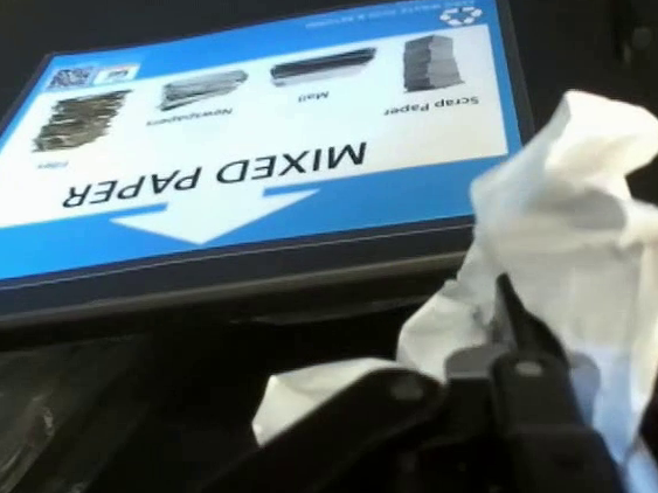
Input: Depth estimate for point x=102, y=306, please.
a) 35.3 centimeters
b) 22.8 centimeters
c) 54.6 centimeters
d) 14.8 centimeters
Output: a
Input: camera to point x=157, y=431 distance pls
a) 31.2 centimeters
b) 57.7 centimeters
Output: b
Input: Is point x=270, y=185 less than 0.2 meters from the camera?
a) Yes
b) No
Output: b
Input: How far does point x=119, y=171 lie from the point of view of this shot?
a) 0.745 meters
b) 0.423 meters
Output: b
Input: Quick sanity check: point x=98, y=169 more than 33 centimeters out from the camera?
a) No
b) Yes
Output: b
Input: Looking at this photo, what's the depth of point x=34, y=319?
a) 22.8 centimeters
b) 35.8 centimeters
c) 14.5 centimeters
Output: b
